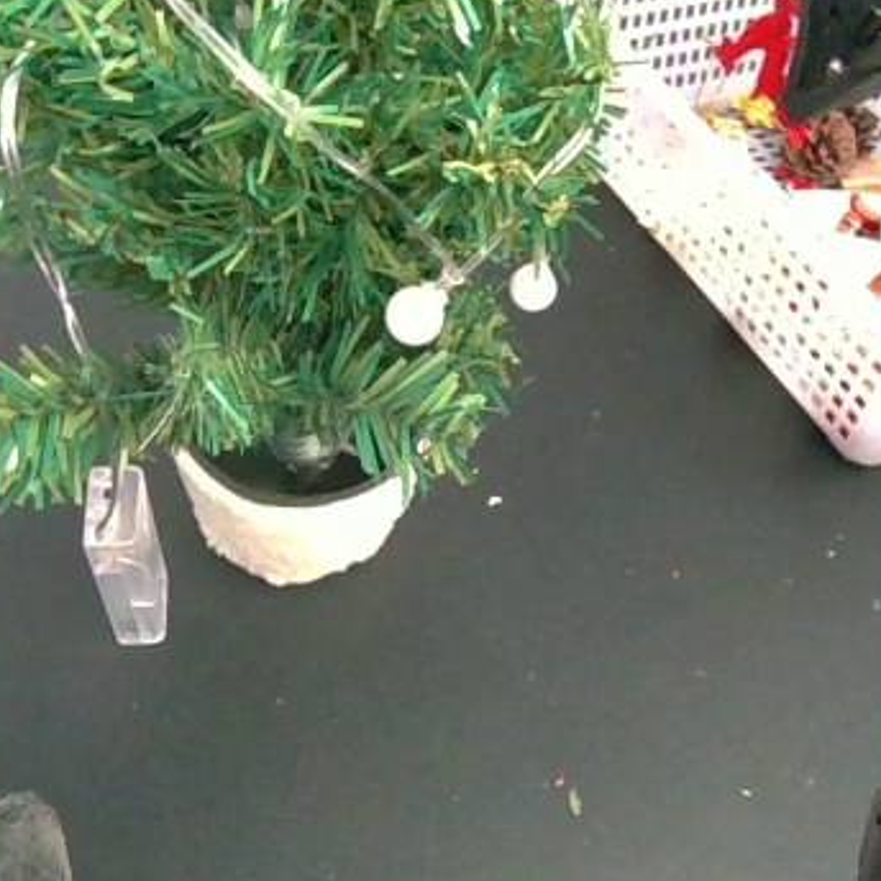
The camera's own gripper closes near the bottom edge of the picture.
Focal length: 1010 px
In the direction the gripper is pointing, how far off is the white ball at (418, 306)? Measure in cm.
19 cm

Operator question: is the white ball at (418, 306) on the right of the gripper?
no

